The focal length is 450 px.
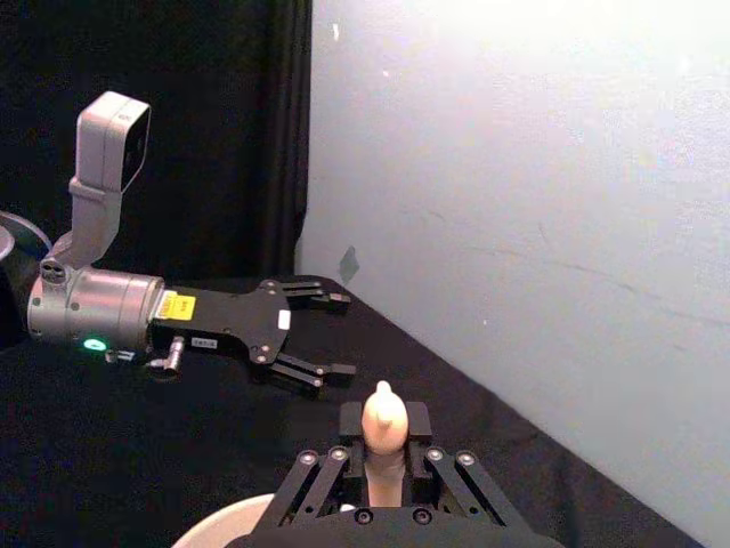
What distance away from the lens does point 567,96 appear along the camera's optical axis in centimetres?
43.6

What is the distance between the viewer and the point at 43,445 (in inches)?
14.54

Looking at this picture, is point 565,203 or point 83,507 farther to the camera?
point 565,203

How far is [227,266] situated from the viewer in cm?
99.7

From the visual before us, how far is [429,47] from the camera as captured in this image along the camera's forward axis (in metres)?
0.60

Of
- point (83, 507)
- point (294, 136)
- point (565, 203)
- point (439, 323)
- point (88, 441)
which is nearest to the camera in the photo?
point (83, 507)

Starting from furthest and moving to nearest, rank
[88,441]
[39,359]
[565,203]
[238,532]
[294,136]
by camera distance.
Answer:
[294,136] > [39,359] > [565,203] > [88,441] > [238,532]

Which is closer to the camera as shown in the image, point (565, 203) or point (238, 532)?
point (238, 532)

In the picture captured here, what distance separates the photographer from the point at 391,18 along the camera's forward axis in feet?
2.19

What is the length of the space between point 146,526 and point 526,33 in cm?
56.2

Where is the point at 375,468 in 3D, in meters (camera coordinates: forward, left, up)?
(0.151, -0.004, -0.065)

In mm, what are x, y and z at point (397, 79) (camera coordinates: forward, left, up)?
(666, -51, 290)

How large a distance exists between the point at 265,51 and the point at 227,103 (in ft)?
0.42

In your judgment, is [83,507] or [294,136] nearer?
[83,507]

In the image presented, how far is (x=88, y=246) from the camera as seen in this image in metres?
0.28

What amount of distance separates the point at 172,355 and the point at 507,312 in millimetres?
363

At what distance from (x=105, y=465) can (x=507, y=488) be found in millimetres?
334

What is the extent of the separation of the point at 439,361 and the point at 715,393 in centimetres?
30.3

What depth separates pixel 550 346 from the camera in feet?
1.54

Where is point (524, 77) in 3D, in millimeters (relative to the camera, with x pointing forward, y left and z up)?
(477, -172, 211)

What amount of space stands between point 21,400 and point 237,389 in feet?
0.65

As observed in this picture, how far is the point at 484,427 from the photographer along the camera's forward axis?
1.521 feet

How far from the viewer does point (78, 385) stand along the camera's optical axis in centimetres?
45.3
